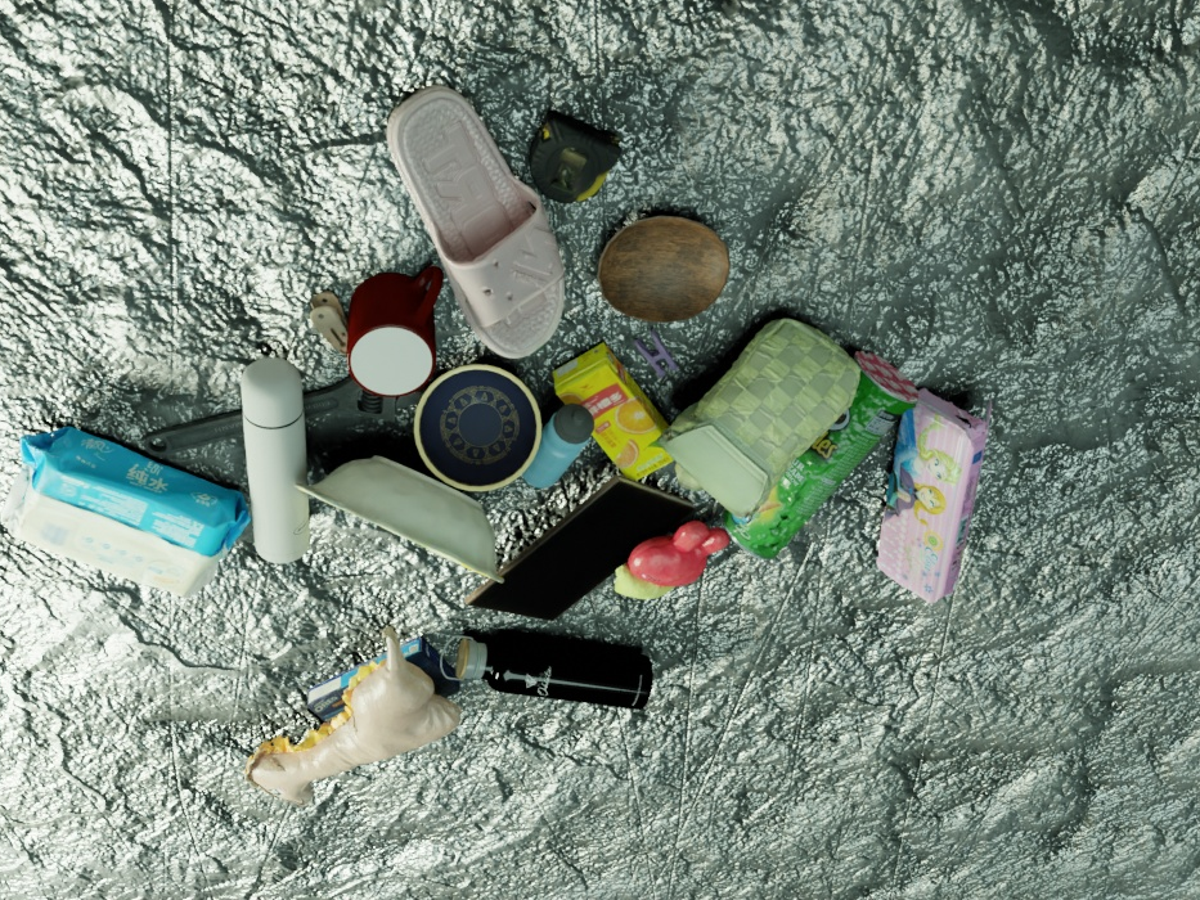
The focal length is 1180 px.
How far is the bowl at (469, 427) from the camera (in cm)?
106.8
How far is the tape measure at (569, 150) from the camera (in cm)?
93.9
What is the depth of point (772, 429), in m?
1.022
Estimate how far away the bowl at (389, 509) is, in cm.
108.1
